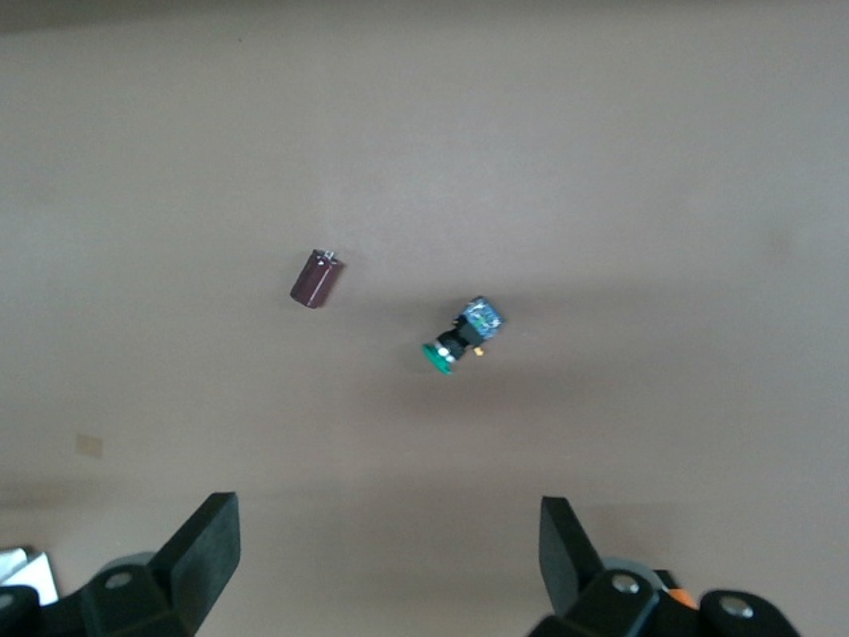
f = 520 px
Q: What's the planar correction from the current tool axis to the dark maroon cylinder?
A: Left: 8.5cm, up: 7.1cm
Q: how far do I still have to push forward to be even with the dark maroon cylinder
A: About 33.5cm
